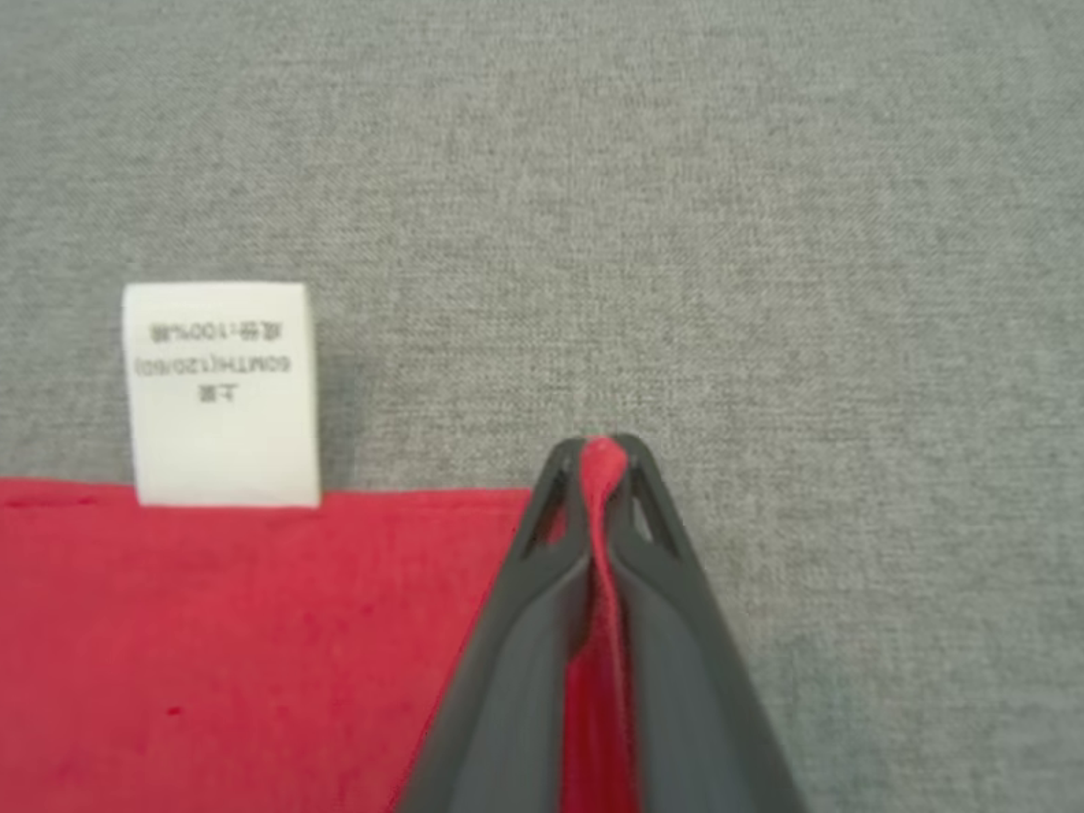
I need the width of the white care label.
2.8 centimetres
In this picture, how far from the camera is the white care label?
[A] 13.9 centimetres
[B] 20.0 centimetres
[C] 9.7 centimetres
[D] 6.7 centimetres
C
